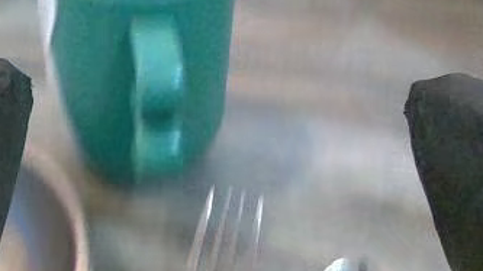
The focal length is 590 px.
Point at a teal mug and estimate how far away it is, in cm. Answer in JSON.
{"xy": [135, 6], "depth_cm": 19.7}
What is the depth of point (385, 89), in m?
0.308
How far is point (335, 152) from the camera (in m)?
0.258
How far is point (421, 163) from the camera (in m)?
0.097
